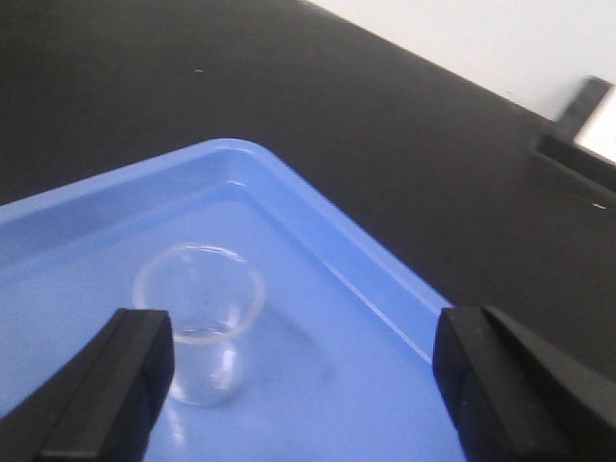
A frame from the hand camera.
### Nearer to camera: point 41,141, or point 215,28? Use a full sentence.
Measured from the camera, the closer of point 41,141 and point 215,28 is point 41,141.

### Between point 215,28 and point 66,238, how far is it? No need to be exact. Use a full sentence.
A string stretched from point 66,238 to point 215,28 would measure 433 millimetres.

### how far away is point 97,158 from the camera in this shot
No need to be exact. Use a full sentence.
The depth of point 97,158 is 415 millimetres.

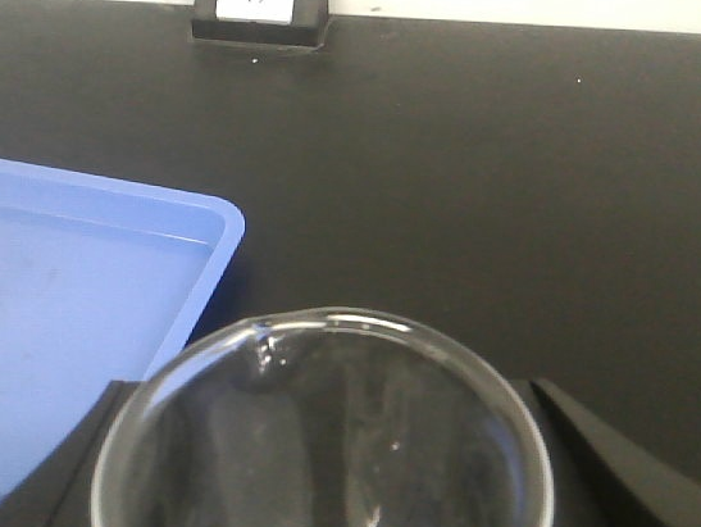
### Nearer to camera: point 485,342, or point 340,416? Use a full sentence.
Measured from the camera, the closer of point 485,342 and point 340,416 is point 340,416.

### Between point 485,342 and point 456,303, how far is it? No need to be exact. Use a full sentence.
A string stretched from point 456,303 to point 485,342 would measure 38 millimetres.

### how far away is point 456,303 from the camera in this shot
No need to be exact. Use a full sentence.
The depth of point 456,303 is 450 millimetres.

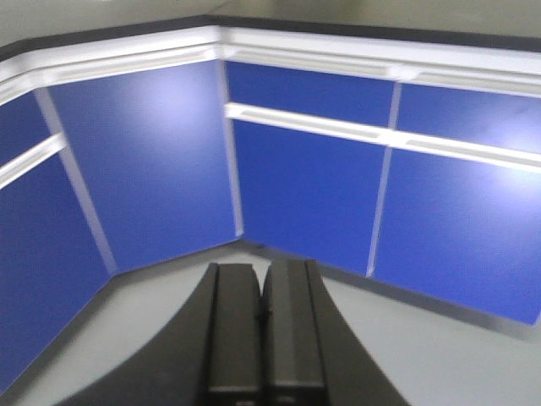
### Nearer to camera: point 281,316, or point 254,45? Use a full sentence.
Measured from the camera, the closer of point 281,316 and point 254,45 is point 281,316.

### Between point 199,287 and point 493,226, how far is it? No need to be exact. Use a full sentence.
A string stretched from point 493,226 to point 199,287 would measure 959 millimetres.

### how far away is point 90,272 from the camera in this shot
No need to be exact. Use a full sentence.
The depth of point 90,272 is 1105 millimetres.

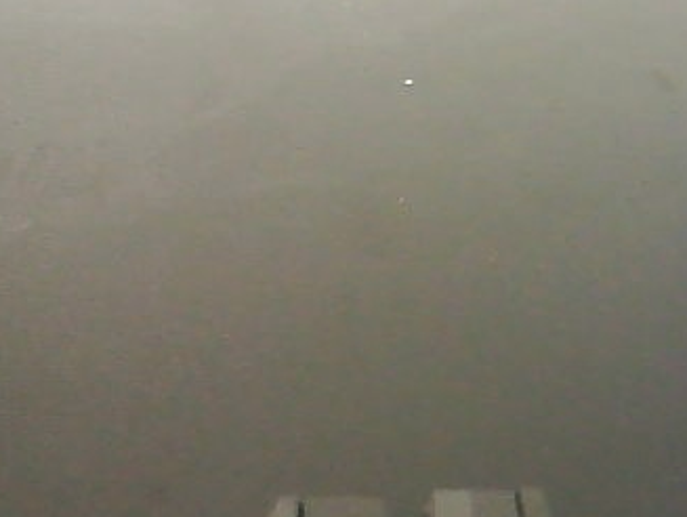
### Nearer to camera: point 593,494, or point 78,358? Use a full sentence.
Measured from the camera, the closer of point 593,494 and point 78,358 is point 593,494.

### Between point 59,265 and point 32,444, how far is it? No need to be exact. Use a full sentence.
A string stretched from point 32,444 to point 59,265 would measure 101 millimetres.

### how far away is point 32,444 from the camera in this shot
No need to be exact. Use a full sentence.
The depth of point 32,444 is 323 millimetres.

